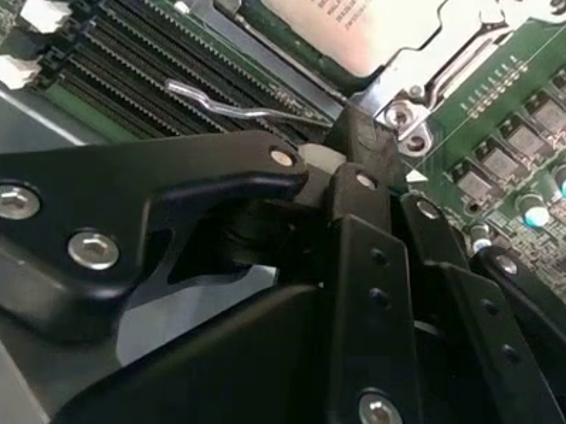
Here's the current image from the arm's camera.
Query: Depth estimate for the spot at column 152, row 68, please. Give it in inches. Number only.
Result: 6.5
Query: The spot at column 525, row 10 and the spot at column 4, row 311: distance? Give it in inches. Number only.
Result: 5.5
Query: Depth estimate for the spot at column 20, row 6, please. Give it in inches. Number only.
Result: 6.4
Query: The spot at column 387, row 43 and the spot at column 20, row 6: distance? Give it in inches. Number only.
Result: 4.2
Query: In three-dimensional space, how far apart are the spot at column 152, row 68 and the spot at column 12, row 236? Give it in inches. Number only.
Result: 4.2
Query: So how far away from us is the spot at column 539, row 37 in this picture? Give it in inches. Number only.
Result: 6.0
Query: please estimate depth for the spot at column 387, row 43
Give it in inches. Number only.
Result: 5.9
